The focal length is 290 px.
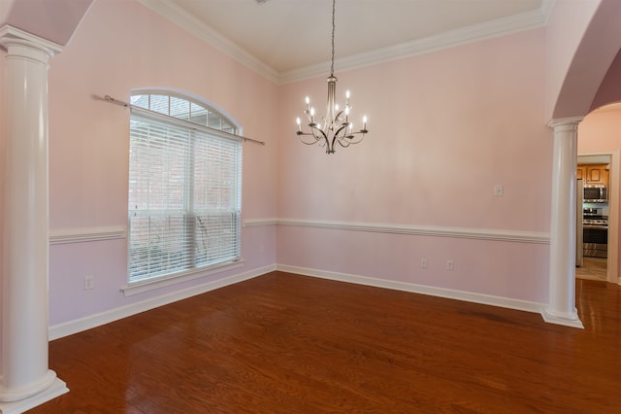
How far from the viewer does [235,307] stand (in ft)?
10.9

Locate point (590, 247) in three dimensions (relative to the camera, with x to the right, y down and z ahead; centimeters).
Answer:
(661, 95, 689)

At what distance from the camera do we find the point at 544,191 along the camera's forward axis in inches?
129

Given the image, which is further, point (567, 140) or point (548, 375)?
point (567, 140)

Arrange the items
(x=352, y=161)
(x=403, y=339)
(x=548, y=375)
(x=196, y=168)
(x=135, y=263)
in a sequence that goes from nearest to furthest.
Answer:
1. (x=548, y=375)
2. (x=403, y=339)
3. (x=135, y=263)
4. (x=196, y=168)
5. (x=352, y=161)

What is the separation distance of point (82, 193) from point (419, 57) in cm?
419

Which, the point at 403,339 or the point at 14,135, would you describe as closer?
the point at 14,135

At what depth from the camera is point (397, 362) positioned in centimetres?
225

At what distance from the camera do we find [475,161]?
11.8 feet

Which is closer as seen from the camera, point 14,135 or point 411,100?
point 14,135

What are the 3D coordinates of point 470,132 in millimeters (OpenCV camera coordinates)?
(1988, -925, 3631)

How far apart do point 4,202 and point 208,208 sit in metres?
2.25

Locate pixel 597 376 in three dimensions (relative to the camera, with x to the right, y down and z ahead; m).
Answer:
(2.05, 1.21, 2.08)

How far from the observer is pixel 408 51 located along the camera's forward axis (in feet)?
13.0

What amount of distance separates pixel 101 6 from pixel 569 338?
5.27 m

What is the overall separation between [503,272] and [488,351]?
4.58ft

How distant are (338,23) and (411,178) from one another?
215cm

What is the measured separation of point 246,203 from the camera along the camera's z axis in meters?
4.47

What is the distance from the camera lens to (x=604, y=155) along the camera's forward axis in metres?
4.76

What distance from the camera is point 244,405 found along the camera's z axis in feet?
5.73

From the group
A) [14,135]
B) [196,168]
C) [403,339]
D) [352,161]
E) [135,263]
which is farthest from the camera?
[352,161]

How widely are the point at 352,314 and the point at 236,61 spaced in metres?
3.73

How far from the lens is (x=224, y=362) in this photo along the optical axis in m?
2.20
